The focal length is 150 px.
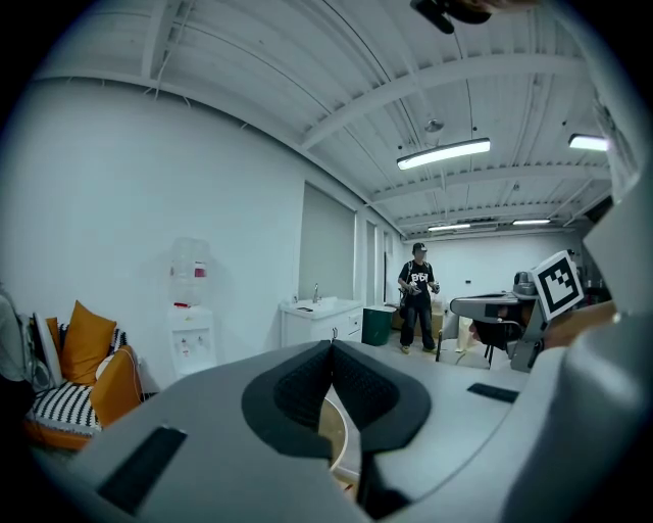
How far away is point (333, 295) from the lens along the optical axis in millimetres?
2536

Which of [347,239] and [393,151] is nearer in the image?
[393,151]

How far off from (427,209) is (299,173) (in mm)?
3440

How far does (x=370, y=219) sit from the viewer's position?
362.3cm

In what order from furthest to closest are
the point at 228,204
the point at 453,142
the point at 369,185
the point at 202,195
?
the point at 369,185, the point at 453,142, the point at 228,204, the point at 202,195

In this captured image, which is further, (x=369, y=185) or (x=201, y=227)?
(x=369, y=185)

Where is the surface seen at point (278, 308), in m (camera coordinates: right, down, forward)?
(-0.569, 0.492, 1.592)

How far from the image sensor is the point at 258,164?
4.764 feet

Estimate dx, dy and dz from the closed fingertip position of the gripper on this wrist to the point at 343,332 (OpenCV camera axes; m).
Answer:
(0.140, 0.736, 1.572)

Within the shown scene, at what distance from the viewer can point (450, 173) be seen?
6.862ft

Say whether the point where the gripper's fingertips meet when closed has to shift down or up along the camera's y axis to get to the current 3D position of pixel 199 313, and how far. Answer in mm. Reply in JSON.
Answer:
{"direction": "down", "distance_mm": 271}

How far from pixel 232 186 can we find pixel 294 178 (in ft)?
2.757

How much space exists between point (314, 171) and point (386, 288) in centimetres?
348.4

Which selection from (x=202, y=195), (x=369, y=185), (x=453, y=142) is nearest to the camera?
(x=202, y=195)

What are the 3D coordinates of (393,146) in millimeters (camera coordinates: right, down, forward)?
(888, -1659, 1786)

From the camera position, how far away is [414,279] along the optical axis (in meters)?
2.226

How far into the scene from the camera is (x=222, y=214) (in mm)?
1195

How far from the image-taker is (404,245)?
16.847 ft

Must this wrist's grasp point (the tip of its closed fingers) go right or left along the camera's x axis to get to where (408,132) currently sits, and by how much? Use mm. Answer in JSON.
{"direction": "right", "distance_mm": 989}

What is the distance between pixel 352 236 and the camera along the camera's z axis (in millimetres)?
3135

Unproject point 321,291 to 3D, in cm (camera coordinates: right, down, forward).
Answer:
(-12.9, 42.4, 231.5)

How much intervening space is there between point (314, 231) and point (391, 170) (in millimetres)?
1701

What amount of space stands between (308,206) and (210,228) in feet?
4.605

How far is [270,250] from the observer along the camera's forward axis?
5.144 ft

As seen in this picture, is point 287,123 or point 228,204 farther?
point 287,123

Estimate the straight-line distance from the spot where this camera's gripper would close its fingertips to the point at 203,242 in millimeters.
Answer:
1228

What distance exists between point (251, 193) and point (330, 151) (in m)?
1.371
